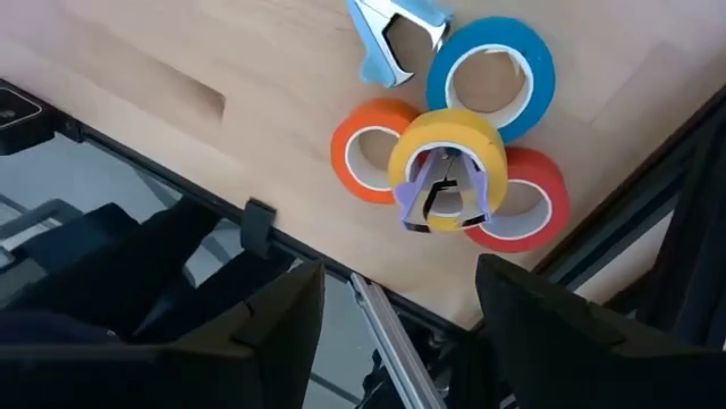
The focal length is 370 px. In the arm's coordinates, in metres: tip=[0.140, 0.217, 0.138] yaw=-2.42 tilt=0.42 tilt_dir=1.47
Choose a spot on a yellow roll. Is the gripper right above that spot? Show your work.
Yellow roll: pixel (447, 165)
Where the gripper would land: (444, 140)
Error right in the image ≈ 0.003 m
Error up in the image ≈ -0.013 m
Image right, in the arm's axes = (cos(yaw), sin(yaw)) = (cos(-2.42), sin(-2.42)) = (-0.751, -0.661)
Image up, in the arm's axes = (-sin(yaw), cos(yaw)) = (0.661, -0.751)
Move = error right × image right + error up × image up = 0.003 × (-0.751, -0.661) + (-0.013) × (0.661, -0.751) = (-0.011, 0.008) m
New position = tip + move = (0.140, 0.217) + (-0.011, 0.008) = (0.129, 0.225) m
Distance to move = √((-0.011)² + 0.008²) = 0.014 m
Lined up (within 0.02 m)? 0.014 < 0.02, so yes
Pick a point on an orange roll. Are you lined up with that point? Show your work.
Orange roll: pixel (371, 152)
Where the gripper would land: (444, 140)
Error right in the image ≈ -0.051 m
Error up in the image ≈ -0.038 m
Image right, in the arm's axes = (cos(yaw), sin(yaw)) = (cos(-2.42), sin(-2.42)) = (-0.751, -0.661)
Image up, in the arm's axes = (-sin(yaw), cos(yaw)) = (0.661, -0.751)
Move = error right × image right + error up × image up = -0.051 × (-0.751, -0.661) + (-0.038) × (0.661, -0.751) = (0.013, 0.062) m
New position = tip + move = (0.140, 0.217) + (0.013, 0.062) = (0.153, 0.279) m
Distance to move = √(0.013² + 0.062²) = 0.063 m
Lined up (within 0.02 m)? 0.063 ≥ 0.02, so no
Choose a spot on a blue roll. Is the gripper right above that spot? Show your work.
Blue roll: pixel (491, 78)
Where the gripper would land: (444, 140)
Error right in the image ≈ 0.017 m
Error up in the image ≈ 0.017 m
Image right, in the arm's axes = (cos(yaw), sin(yaw)) = (cos(-2.42), sin(-2.42)) = (-0.751, -0.661)
Image up, in the arm's axes = (-sin(yaw), cos(yaw)) = (0.661, -0.751)
Move = error right × image right + error up × image up = 0.017 × (-0.751, -0.661) + 0.017 × (0.661, -0.751) = (-0.002, -0.024) m
New position = tip + move = (0.140, 0.217) + (-0.002, -0.024) = (0.138, 0.193) m
Distance to move = √((-0.002)² + (-0.024)²) = 0.024 m
Lined up (within 0.02 m)? 0.024 ≥ 0.02, so no
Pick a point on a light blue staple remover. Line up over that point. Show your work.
Light blue staple remover: pixel (376, 44)
Where the gripper would land: (444, 140)
Error right in the image ≈ -0.045 m
Error up in the image ≈ 0.034 m
Image right, in the arm's axes = (cos(yaw), sin(yaw)) = (cos(-2.42), sin(-2.42)) = (-0.751, -0.661)
Image up, in the arm's axes = (-sin(yaw), cos(yaw)) = (0.661, -0.751)
Move = error right × image right + error up × image up = -0.045 × (-0.751, -0.661) + 0.034 × (0.661, -0.751) = (0.056, 0.004) m
New position = tip + move = (0.140, 0.217) + (0.056, 0.004) = (0.196, 0.221) m
Distance to move = √(0.056² + 0.004²) = 0.056 m
Lined up already (within 0.02 m)? 0.056 ≥ 0.02, so no
